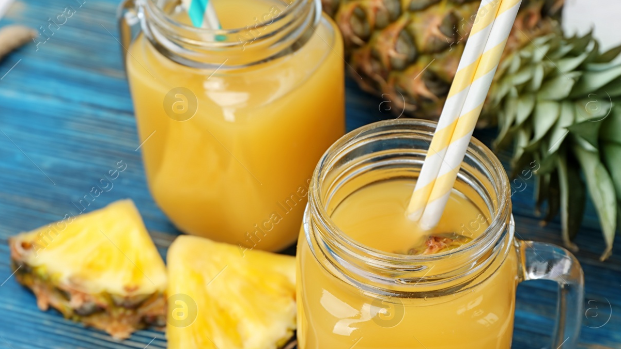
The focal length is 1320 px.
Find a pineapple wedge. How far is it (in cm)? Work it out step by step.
Pixel: (95, 270)
Endpoints: (9, 240), (162, 291)
Span in the image = √((162 - 9)² + (291 - 240)²) = 161 px
True span ≈ 7.0 cm
Depth = focal length × true span / span in the image = 1320 × 7.0 / 161 = 57.4 cm
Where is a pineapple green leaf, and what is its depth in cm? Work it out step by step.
Pixel: (600, 194)
Endpoints: (580, 145), (610, 254)
Span in the image = √((610 - 580)² + (254 - 145)²) = 113 px
True span ≈ 4.7 cm
Depth = focal length × true span / span in the image = 1320 × 4.7 / 113 = 54.9 cm
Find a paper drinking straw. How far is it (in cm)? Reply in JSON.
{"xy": [474, 101], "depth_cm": 44.2}
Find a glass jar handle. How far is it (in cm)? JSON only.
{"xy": [565, 315], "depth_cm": 50.2}
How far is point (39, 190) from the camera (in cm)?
63.2
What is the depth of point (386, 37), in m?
0.609
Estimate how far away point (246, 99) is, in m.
0.531
